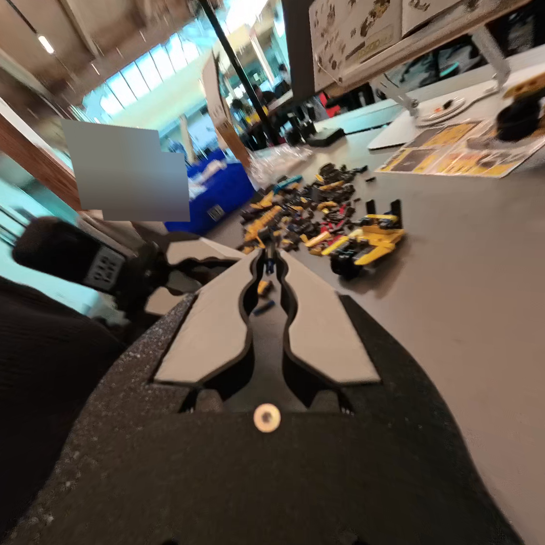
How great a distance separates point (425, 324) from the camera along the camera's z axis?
0.185 meters

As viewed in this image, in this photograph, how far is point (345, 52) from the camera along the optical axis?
379 millimetres

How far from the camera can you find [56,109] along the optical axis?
4.539 m

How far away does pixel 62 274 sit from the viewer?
0.191 meters

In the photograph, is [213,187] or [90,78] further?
[90,78]

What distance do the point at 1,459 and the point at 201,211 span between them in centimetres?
59.3

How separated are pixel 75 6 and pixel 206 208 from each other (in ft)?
16.868

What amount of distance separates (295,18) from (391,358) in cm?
65.1

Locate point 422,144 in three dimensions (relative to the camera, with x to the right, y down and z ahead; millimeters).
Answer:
(245, -209, 374)

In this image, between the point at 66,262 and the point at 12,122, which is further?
the point at 12,122

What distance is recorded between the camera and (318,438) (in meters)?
0.049

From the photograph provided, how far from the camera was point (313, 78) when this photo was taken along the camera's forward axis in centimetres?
46.1

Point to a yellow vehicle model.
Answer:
(365, 244)

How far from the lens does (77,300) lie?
3657mm

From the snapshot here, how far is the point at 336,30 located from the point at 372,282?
0.435m

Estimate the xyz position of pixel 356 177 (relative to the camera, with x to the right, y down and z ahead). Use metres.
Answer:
(0.157, -0.178, 0.428)

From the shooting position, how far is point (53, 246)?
0.180 m

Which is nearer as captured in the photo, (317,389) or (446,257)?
(317,389)
